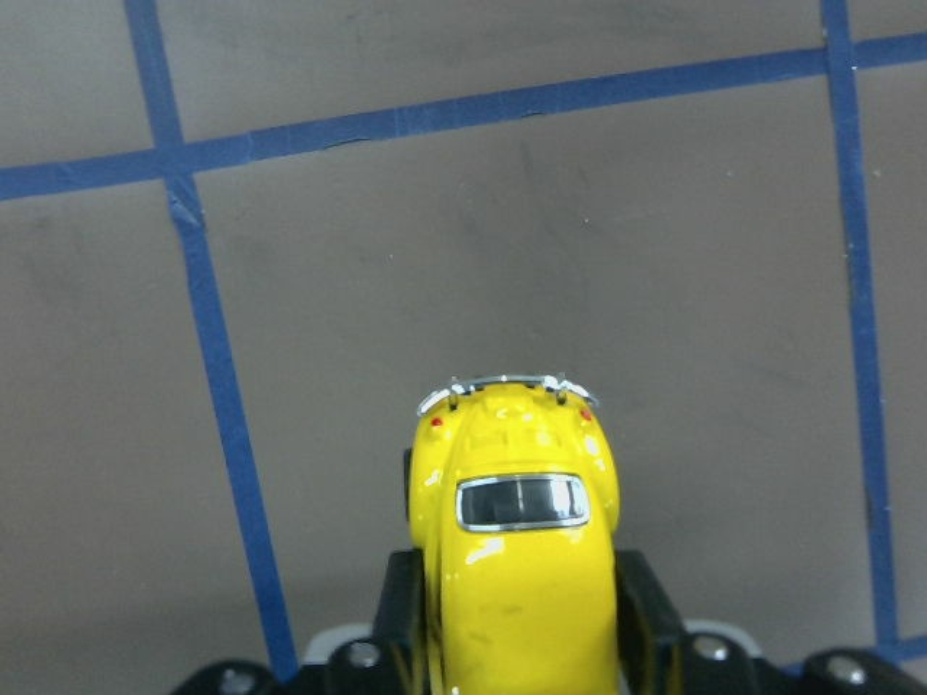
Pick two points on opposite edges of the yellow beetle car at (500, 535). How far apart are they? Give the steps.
Real size ≈ 4.5 cm
Edges: (412, 535), (611, 535)
Size in the image = 611 - 412 = 199 px
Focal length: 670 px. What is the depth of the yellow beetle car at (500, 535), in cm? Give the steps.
Distance = focal length × real size / size in the image = 670 × 4.5 / 199 = 15.2 cm
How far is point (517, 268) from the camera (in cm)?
24.2
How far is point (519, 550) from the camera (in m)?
0.136
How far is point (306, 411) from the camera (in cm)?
24.2
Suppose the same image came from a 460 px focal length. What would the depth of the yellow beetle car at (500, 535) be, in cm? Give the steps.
Distance = focal length × real size / size in the image = 460 × 4.5 / 199 = 10.4 cm
